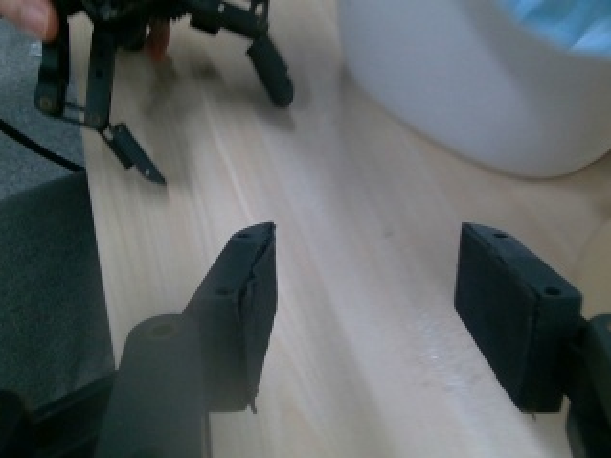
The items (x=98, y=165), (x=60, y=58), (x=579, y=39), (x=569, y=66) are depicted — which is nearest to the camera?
(x=579, y=39)

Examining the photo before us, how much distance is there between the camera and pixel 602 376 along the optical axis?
0.058m

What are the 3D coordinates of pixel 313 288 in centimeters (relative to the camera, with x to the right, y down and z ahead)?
(0.4, 3.0, 21.2)

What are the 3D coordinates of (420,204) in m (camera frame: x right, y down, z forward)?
(0.064, -0.014, 0.227)

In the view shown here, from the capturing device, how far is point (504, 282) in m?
0.079

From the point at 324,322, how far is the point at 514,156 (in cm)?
13.0

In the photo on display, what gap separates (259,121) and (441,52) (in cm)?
12.4

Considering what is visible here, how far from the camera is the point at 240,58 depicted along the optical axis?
0.296 metres

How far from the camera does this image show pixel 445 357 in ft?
0.617

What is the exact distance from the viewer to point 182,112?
0.279 meters

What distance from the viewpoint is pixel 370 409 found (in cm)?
18.2

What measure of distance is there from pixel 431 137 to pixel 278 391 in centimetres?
16.2

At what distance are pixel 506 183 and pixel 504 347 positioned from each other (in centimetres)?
17.2

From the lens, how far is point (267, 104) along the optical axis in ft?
0.897

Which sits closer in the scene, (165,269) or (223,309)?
(223,309)

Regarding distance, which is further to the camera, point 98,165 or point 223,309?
point 98,165

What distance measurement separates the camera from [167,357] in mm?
63

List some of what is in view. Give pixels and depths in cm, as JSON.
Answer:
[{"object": "white bin", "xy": [518, 106], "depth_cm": 18.0}]
